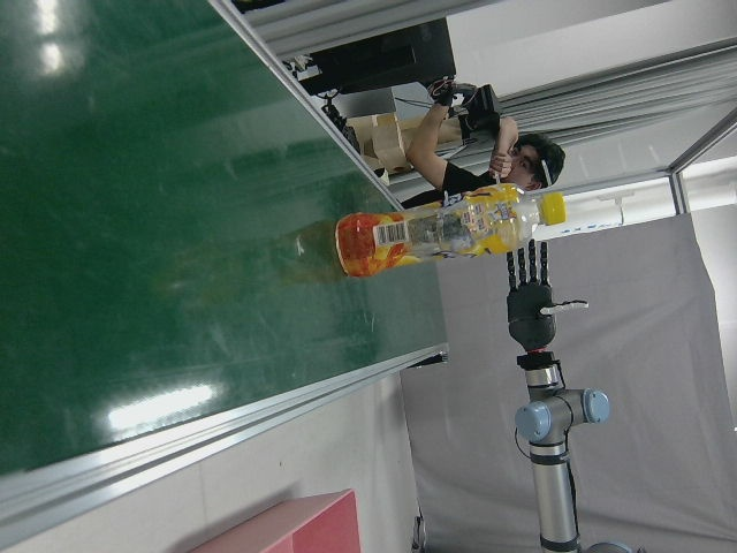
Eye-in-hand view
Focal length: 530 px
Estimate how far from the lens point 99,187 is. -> 7.8 inches
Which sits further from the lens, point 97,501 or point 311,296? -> point 311,296
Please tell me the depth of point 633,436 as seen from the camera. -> 59.9 inches
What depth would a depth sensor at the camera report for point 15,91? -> 6.6 inches
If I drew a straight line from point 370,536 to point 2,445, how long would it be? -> 43.3 inches
